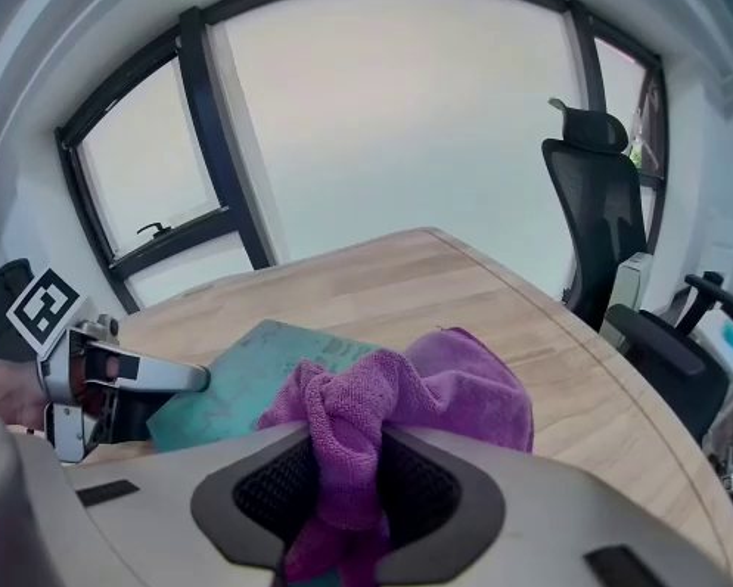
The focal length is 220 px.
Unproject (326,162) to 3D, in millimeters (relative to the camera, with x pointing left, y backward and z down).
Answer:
(146, -784, -499)

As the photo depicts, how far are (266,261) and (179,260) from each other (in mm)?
459

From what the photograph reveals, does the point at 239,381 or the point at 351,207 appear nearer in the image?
the point at 239,381

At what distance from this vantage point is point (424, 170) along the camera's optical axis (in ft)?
2.70

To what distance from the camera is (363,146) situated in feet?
2.52

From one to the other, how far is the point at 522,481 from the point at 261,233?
0.94m

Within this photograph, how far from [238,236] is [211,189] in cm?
23.0

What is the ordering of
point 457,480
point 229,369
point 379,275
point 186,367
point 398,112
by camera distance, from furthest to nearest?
point 398,112, point 379,275, point 229,369, point 186,367, point 457,480

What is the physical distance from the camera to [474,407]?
0.327ft

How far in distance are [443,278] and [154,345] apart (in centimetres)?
54.1

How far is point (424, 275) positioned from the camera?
0.35m

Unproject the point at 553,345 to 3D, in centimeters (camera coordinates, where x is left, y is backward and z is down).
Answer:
(-17.9, -17.4, 4.6)

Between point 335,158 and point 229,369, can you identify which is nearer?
point 229,369

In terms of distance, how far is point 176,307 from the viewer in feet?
1.57

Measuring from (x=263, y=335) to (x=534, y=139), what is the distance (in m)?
1.26

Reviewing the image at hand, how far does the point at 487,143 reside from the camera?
78.4 cm

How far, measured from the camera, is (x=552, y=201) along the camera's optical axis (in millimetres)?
898

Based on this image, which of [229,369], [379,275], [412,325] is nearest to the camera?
[229,369]

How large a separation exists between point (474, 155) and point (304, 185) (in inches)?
27.30

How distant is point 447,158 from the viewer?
80.6 cm

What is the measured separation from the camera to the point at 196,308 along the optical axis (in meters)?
0.43

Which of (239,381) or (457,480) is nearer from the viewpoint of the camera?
(457,480)

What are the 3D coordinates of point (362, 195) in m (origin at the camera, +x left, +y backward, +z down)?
(0.015, -0.849, -0.388)
